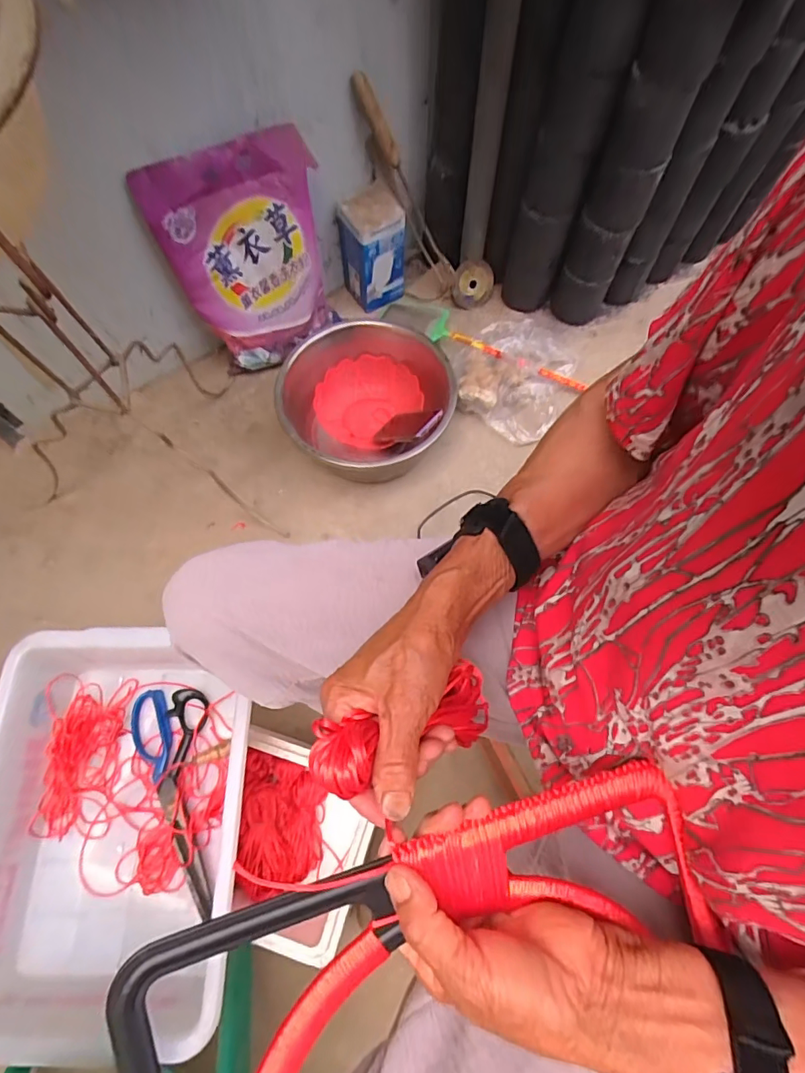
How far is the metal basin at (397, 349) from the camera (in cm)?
88.0
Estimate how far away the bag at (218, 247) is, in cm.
83.9
